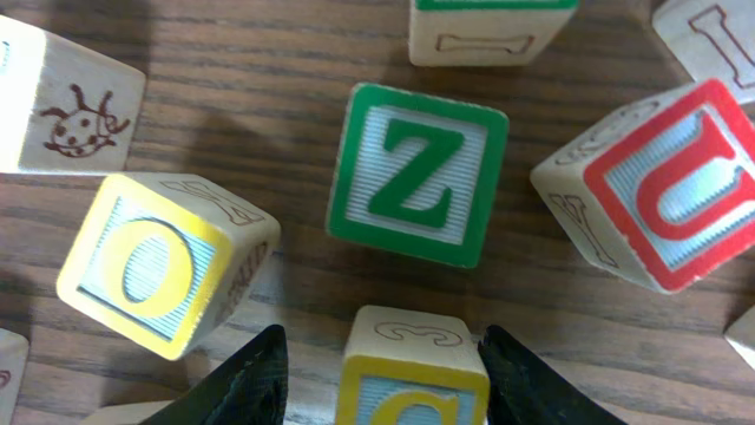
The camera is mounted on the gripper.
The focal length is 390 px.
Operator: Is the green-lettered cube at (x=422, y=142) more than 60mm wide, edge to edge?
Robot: Nope.
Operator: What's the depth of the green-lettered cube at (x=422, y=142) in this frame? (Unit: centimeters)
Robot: Approx. 7.1cm.
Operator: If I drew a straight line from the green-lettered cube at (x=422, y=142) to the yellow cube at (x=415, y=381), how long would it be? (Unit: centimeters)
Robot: Approx. 4.5cm.
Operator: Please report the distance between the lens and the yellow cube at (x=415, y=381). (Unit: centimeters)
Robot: Approx. 7.3cm.
